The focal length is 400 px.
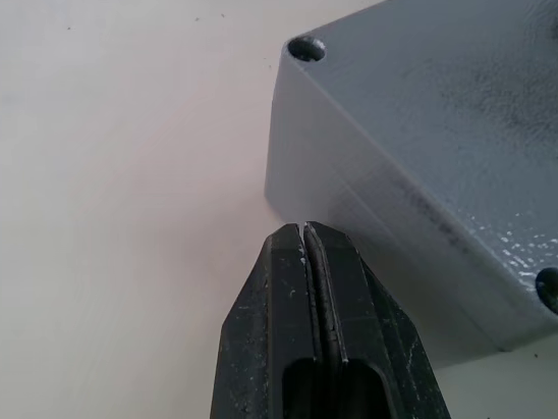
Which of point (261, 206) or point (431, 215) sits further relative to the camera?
point (261, 206)

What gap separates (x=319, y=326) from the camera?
0.204 feet

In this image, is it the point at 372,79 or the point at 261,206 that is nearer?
the point at 372,79

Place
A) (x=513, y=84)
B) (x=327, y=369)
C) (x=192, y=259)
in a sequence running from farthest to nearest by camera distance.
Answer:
(x=192, y=259) → (x=513, y=84) → (x=327, y=369)

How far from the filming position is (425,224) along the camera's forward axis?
2.67 inches

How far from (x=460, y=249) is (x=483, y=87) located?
0.036m

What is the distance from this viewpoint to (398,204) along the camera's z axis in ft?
0.234

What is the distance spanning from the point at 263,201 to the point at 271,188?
1.2 centimetres

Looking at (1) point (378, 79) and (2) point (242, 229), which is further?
(2) point (242, 229)

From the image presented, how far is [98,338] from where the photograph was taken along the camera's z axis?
0.333ft

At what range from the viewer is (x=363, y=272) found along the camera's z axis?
0.238ft

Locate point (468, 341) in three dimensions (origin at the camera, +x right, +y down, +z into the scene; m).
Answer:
(0.034, 0.024, 0.074)

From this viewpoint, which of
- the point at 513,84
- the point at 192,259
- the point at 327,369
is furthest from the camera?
the point at 192,259

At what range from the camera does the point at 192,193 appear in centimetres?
12.1

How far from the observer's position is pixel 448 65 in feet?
0.266

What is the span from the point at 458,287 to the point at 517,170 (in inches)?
0.89

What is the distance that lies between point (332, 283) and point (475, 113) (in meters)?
0.041

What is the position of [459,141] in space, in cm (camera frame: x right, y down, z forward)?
(3.1, -1.2, 7.0)

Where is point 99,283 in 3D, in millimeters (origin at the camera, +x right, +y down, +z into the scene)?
(-49, 20, 107)

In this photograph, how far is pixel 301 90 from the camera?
0.079 metres

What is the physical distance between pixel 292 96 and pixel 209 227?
0.049m

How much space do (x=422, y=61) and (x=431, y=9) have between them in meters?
0.019

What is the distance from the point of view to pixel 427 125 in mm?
72
